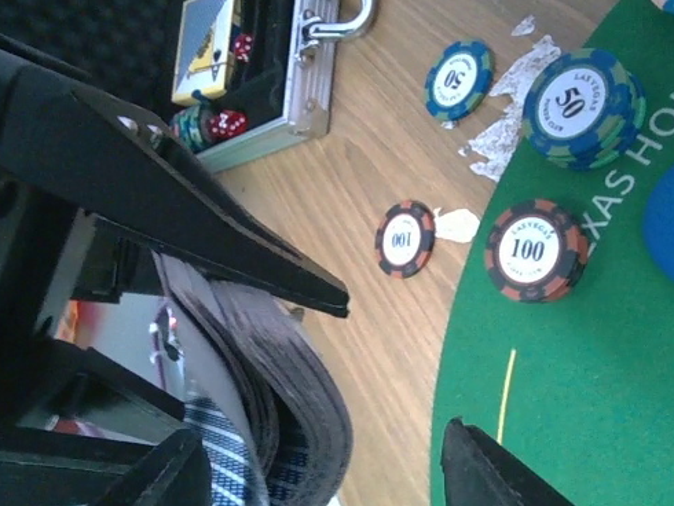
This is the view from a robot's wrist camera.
Seen from the camera, point (323, 398) lies at a depth of 0.096 m.
When point (372, 377) and point (257, 387) are compared by distance to the camera, the closer is point (257, 387).
The depth of point (151, 235) is 0.105 m.
Between point (319, 483) and point (439, 495), the one that lies farther from the camera is point (439, 495).
Taking depth into account, point (439, 495) and point (151, 235) are 0.193 m apart.
Point (39, 160) has a depth from the camera of 0.095 m.
Going straight from point (257, 387) to point (319, 483) covers 0.023 m.
Between point (39, 160) and point (323, 398), the distance is 0.066 m.
